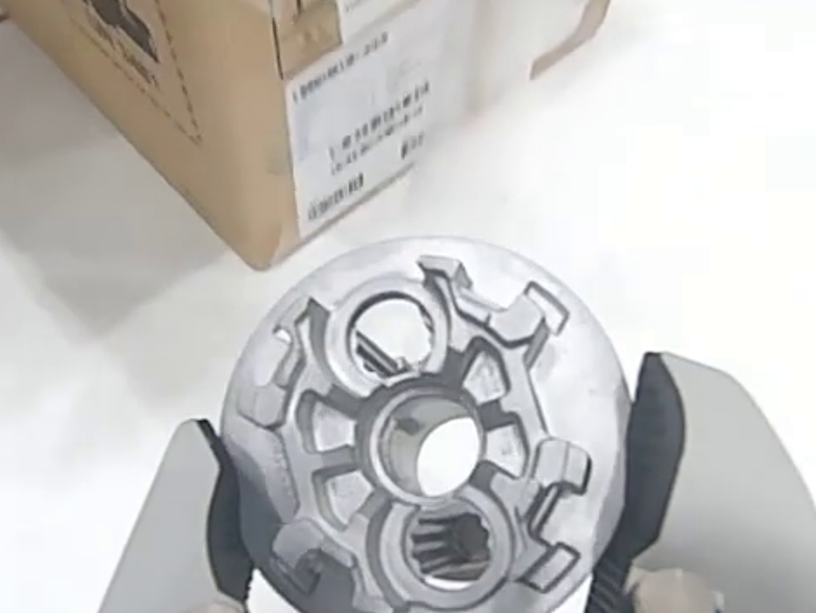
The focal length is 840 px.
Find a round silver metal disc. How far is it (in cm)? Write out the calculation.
Position in the image: (422, 426)
Endpoints: (224, 446), (622, 446)
Span in pixels = 622 - 224 = 398 px
Actual span ≈ 5.3 cm
Depth = focal length * actual span / span in pixels = 840 * 5.3 / 398 = 11.2 cm
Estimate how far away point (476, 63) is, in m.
0.37
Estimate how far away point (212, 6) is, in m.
0.24
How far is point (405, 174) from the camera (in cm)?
40.1
